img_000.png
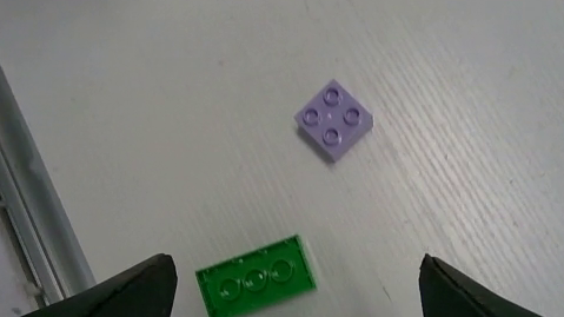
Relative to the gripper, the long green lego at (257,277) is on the left.
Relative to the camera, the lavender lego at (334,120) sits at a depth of 25.4 centimeters.
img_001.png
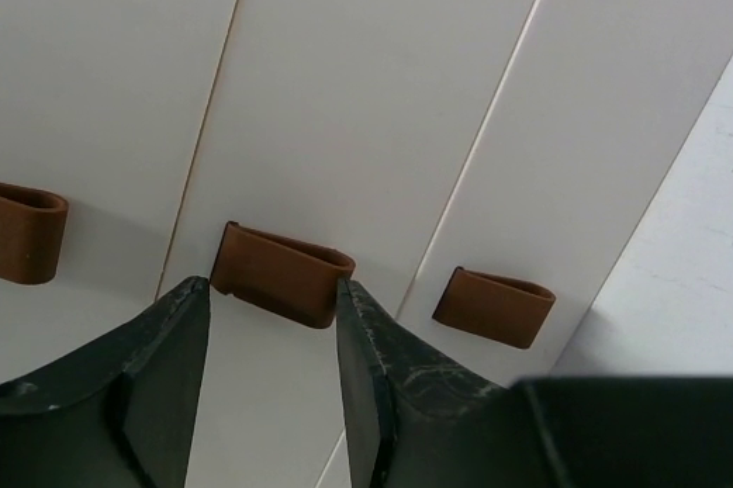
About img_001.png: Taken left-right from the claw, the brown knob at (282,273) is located 0.3 centimeters right.
